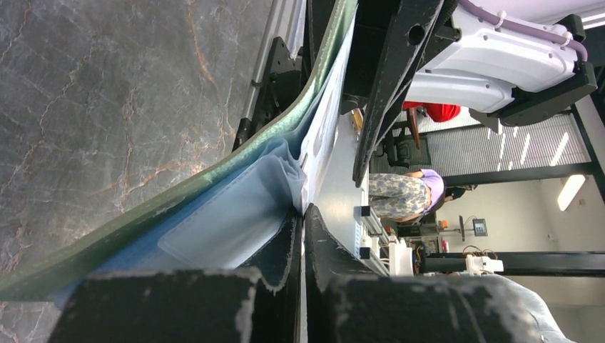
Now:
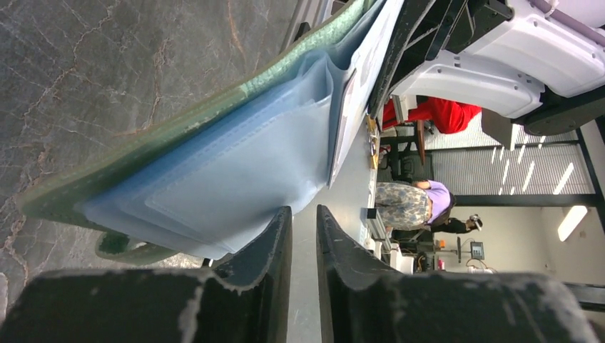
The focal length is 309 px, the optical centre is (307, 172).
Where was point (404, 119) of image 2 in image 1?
hidden
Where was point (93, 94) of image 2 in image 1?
[64, 161]
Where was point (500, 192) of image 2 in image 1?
[498, 168]
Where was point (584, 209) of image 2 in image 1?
[582, 177]
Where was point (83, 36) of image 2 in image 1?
[48, 106]
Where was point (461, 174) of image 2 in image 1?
[459, 154]
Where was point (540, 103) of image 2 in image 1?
[512, 99]
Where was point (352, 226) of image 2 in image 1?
[346, 225]
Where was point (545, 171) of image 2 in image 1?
[540, 143]
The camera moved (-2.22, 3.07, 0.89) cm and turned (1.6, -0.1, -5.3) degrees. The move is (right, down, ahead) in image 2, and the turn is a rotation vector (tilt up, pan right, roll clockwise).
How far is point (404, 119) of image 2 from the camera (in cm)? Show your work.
Match in image 1: hidden, so can't triangulate
Depth by eye ≈ 143.1 cm
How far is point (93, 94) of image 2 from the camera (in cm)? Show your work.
Match in image 1: (64, 161)
Lens distortion: small
With the camera's turn undone = (64, 161) rotated by (-1.6, 0.1, 5.3) degrees = (67, 147)
Disparity in y = 147 − 94 = 53 px
Pixels from centre = 147 − 172 = -25 px
Depth = (focal length × move down − pixels from centre × move ahead) / disparity = (309 × 3.07 − (-25) × 0.89) / 53 = (948.63 − (-22.25)) / 53 = 970.88 / 53 = 18.3 cm
